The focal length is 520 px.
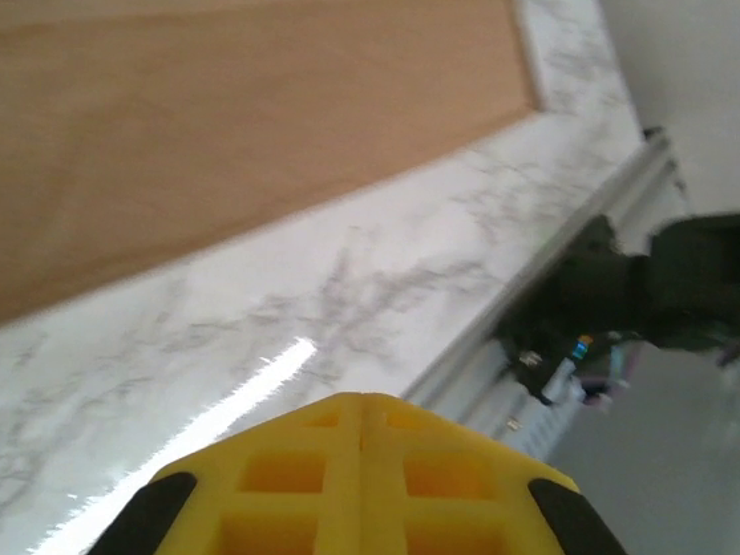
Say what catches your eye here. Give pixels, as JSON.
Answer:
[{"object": "box", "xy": [201, 116]}]

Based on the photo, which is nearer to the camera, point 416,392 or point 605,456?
point 416,392

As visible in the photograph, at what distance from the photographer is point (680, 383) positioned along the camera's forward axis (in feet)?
1.932

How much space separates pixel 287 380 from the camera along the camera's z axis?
0.912 feet

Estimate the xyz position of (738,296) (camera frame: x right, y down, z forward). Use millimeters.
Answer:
(224, 12, 320)

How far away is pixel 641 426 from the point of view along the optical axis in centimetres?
52.4

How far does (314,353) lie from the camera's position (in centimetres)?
29.0

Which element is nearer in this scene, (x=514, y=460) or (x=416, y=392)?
(x=514, y=460)

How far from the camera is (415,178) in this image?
0.350 metres

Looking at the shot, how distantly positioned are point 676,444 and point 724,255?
12.74 inches

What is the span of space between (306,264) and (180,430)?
10.7 centimetres

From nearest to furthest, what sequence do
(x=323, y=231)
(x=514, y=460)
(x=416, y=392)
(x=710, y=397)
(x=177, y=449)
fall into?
(x=514, y=460) < (x=177, y=449) < (x=323, y=231) < (x=416, y=392) < (x=710, y=397)

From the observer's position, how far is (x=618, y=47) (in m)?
0.578

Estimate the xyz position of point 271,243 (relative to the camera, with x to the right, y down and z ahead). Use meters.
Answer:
(-0.053, -0.018, 0.277)

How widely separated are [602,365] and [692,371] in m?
0.223

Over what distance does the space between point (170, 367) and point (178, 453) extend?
0.130ft

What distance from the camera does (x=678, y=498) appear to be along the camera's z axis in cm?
56.1

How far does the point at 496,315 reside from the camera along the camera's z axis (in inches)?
15.51
